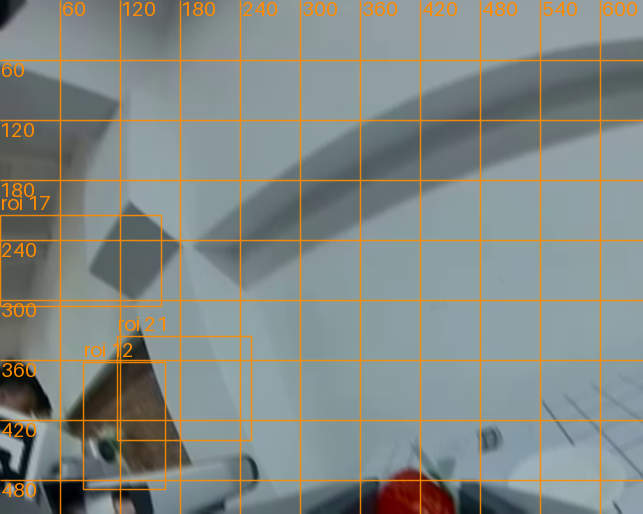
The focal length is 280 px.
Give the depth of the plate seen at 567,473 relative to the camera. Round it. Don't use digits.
seven inches
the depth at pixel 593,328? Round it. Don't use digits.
seventeen inches
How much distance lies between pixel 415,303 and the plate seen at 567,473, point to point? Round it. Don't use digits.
twenty inches
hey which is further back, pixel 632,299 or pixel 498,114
pixel 498,114
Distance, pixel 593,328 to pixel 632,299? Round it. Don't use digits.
five inches
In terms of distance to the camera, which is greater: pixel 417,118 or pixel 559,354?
pixel 417,118
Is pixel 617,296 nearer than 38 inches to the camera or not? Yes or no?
yes
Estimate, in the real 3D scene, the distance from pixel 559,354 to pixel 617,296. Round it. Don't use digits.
eight inches
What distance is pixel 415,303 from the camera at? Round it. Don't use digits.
twenty-six inches
